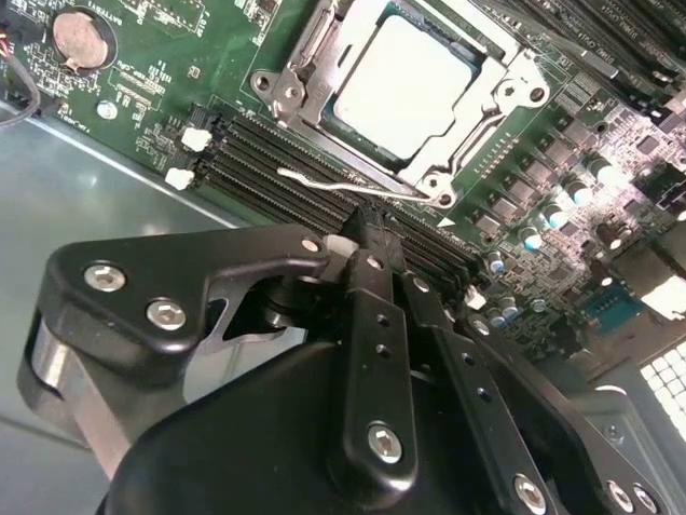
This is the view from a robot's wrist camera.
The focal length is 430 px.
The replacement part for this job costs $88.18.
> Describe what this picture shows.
A black robotic hand with several fingers reaches toward a green computer motherboard that has a processor seated in a metal socket frame.
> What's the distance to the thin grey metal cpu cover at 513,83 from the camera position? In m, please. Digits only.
0.162
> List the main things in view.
In view are a black robotic hand, a green motherboard, a processor in a metal frame, a metal lever, black memory slots, a round coin battery and small capacitors.
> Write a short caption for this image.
A black robotic hand works over a green circuit board.
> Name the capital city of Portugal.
Lisbon
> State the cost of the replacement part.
The replacement part costs $88.18.
